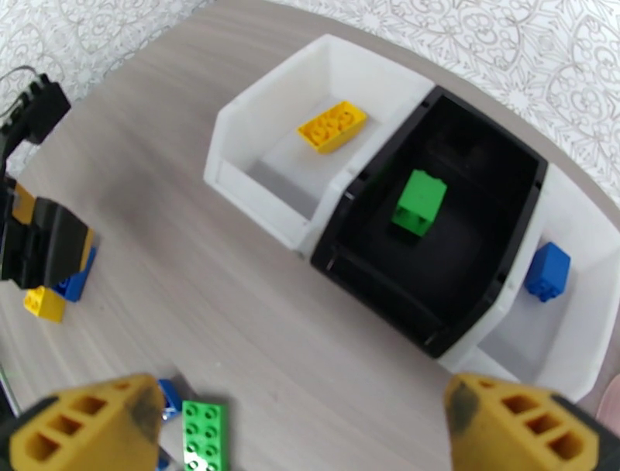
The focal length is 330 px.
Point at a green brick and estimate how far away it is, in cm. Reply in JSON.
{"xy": [419, 201], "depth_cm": 24.6}
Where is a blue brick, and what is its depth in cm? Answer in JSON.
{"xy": [547, 271], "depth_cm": 21.5}
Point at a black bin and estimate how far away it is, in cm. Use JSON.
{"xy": [364, 271], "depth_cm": 21.9}
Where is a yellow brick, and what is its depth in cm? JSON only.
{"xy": [333, 125], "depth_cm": 30.0}
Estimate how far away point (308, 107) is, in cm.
32.2
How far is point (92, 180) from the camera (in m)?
0.33
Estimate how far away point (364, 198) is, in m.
0.22
